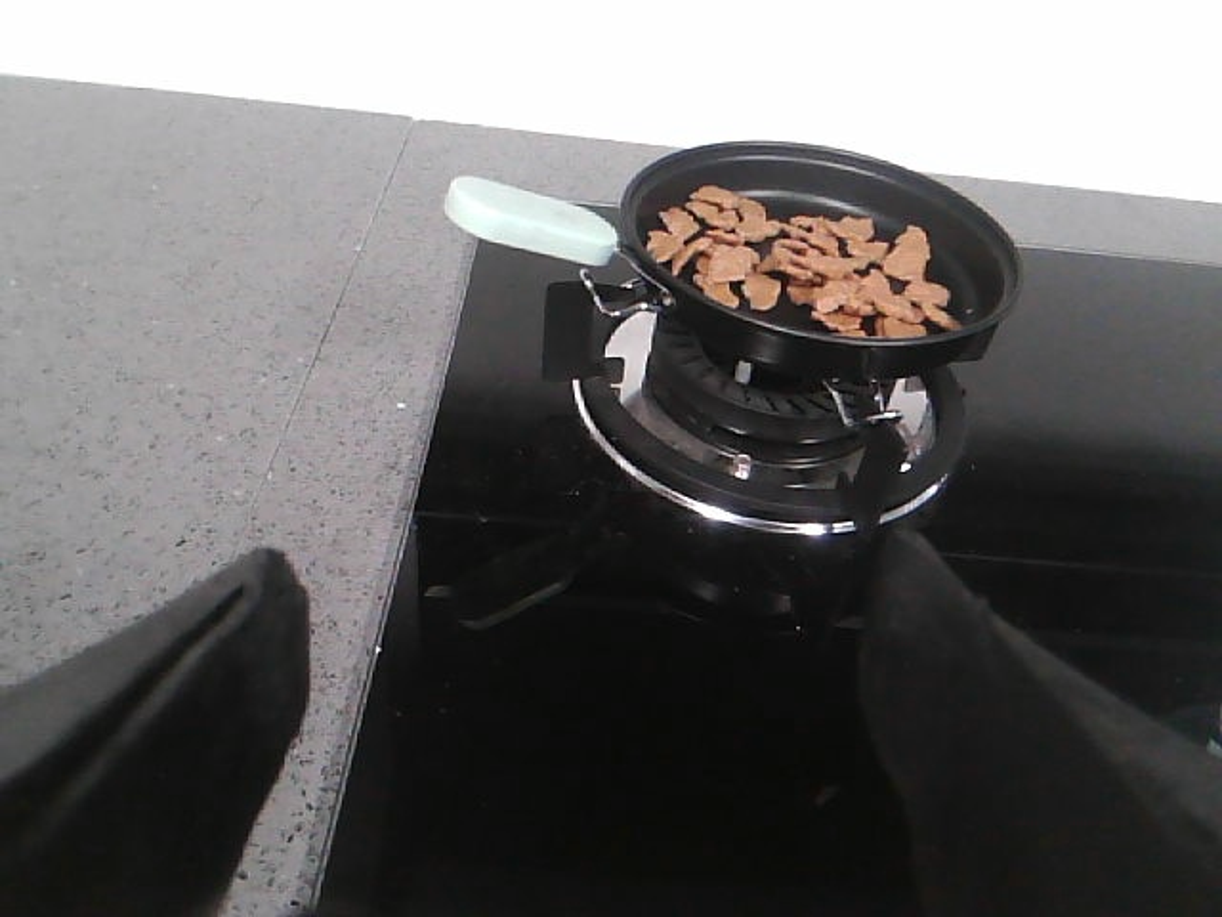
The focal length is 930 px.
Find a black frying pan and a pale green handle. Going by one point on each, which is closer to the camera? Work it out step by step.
Black frying pan: at (795, 180), depth ≈ 45.3 cm
Pale green handle: at (503, 214), depth ≈ 31.0 cm
Comparison: 31.0 < 45.3
Closer: pale green handle
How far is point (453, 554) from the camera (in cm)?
34.8
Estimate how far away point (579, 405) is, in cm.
41.0
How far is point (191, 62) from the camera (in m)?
0.616
